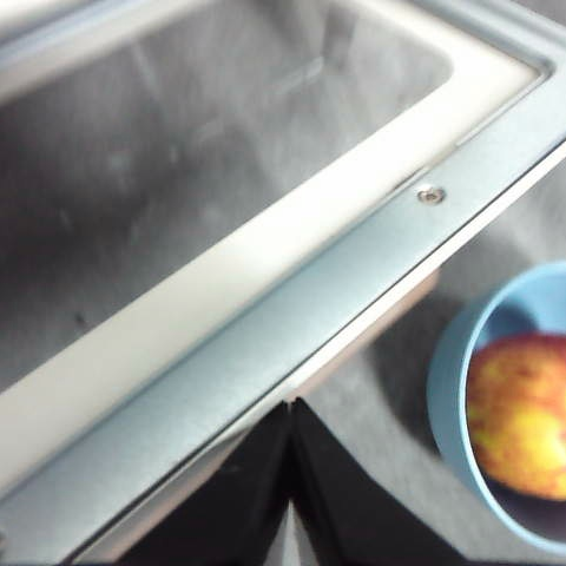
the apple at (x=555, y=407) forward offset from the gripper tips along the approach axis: 3.2 in
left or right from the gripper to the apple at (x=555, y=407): right
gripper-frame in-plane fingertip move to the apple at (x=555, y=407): right by 4.2 in; down by 2.0 in
